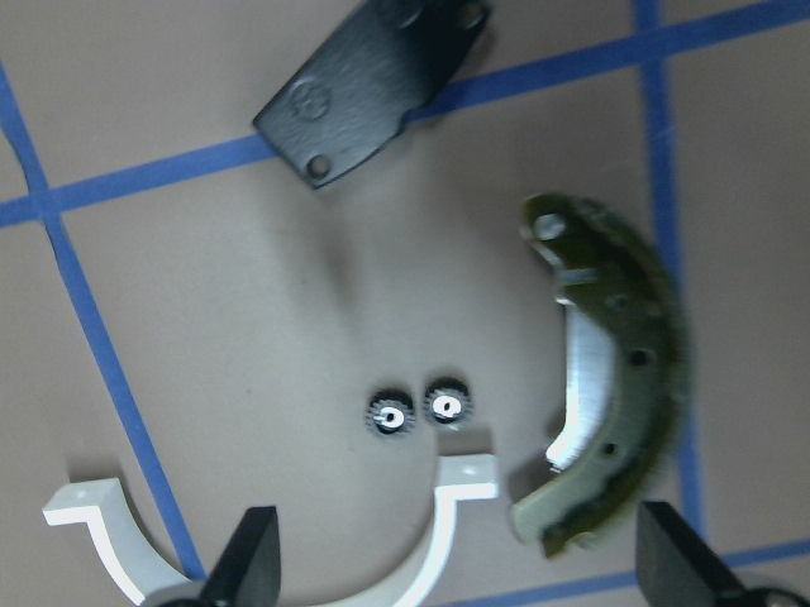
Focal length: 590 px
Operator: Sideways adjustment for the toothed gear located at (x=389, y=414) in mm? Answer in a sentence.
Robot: The left/right gap between the gripper fingers and the toothed gear located at (x=389, y=414) measures 22 mm left.
